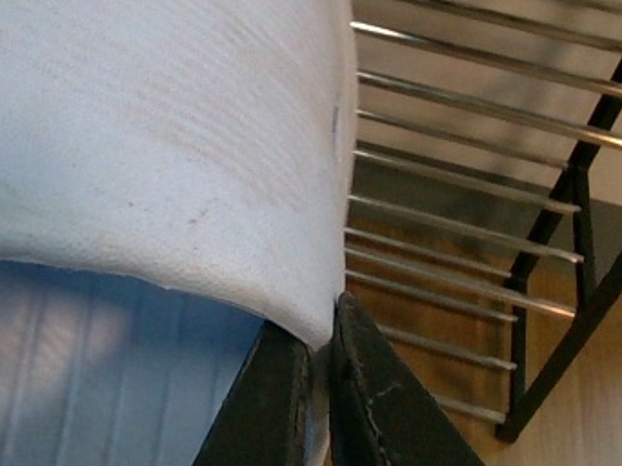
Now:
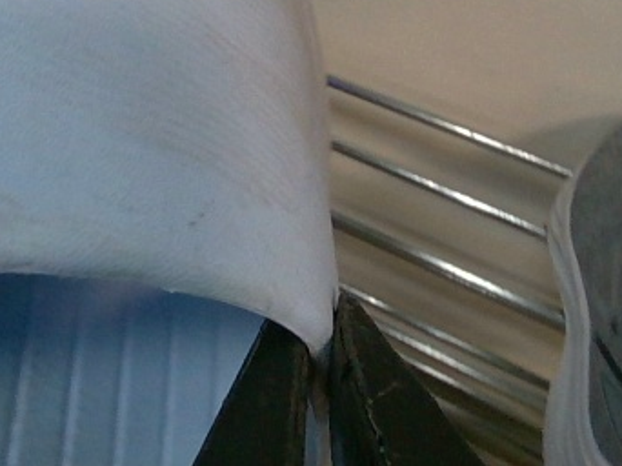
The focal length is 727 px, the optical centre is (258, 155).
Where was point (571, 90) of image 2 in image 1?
hidden
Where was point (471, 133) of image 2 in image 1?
hidden
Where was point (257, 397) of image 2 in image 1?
on the gripper
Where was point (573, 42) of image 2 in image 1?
hidden
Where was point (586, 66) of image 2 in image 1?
hidden
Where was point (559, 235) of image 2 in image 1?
hidden
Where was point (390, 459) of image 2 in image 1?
on the gripper
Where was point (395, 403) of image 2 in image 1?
on the gripper
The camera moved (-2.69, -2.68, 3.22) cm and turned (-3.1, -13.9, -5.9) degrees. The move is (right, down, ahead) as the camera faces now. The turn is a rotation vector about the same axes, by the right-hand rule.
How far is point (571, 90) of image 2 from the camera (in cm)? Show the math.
Same point in image 1: hidden, so can't triangulate
Depth by eye: about 47.4 cm
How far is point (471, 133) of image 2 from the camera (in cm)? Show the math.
Same point in image 1: hidden, so can't triangulate
Depth by eye: about 51.7 cm
